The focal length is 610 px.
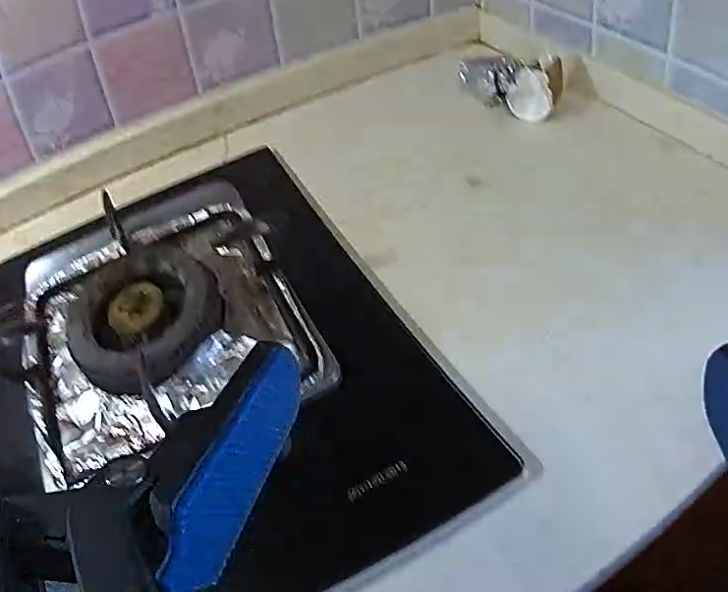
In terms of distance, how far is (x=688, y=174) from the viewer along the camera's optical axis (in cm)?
49.1

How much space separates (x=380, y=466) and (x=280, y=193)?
0.969 feet

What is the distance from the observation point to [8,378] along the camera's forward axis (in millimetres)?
444

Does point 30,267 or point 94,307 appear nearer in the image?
point 94,307

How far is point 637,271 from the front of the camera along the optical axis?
0.428 meters

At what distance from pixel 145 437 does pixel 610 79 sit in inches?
21.66

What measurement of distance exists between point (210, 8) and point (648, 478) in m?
0.585

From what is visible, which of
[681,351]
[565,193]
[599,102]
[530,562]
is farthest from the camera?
[599,102]

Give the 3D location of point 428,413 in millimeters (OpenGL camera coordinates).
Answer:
(38, -74, -375)

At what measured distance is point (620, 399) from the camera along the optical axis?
358 millimetres

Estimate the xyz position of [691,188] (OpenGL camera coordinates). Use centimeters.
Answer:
(29.0, 9.1, -47.9)

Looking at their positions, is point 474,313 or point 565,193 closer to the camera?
point 474,313

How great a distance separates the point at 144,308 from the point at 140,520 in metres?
0.369

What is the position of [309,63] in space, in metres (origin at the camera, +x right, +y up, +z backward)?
(-0.069, 0.260, -0.660)

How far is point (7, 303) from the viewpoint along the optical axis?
20.07 inches

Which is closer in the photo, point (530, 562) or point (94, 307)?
point (530, 562)

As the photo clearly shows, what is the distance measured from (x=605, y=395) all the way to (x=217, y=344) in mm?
261

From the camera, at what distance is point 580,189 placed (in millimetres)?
503

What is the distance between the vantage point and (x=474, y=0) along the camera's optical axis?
28.01 inches

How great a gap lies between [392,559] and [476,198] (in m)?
0.319

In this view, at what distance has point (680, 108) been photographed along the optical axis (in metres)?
0.507

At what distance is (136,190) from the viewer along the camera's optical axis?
0.611m

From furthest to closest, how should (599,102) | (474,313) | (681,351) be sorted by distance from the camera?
(599,102), (474,313), (681,351)
